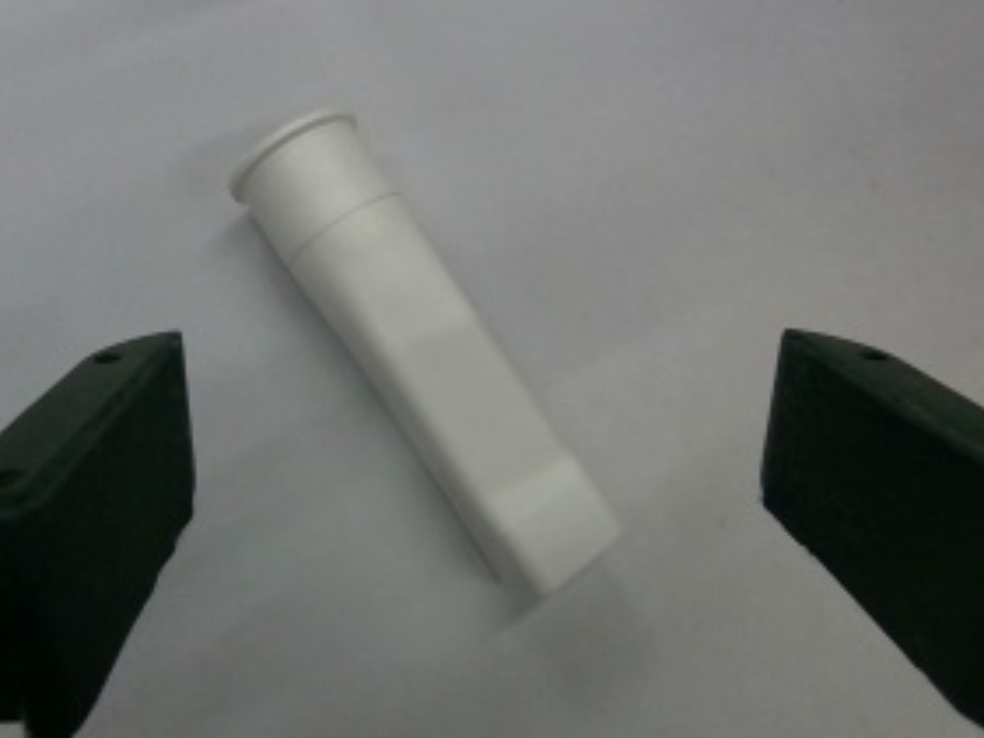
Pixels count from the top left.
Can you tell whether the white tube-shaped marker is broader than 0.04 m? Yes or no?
No
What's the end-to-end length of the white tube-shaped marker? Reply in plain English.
End to end, the white tube-shaped marker spans about 0.088 m.
